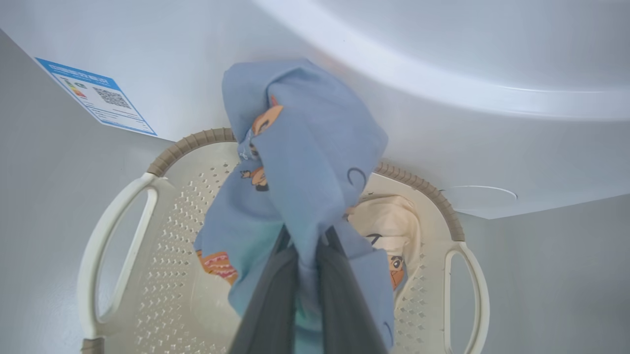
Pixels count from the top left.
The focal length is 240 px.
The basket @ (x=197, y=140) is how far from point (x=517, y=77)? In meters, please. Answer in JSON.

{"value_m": 0.221}

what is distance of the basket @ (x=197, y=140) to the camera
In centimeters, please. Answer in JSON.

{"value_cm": 18.8}

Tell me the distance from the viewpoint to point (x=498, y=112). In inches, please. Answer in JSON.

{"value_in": 6.0}

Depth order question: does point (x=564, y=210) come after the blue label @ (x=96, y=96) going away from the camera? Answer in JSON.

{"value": true}

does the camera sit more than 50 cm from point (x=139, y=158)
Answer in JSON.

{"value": false}

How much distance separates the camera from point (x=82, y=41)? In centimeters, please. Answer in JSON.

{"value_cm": 15.0}

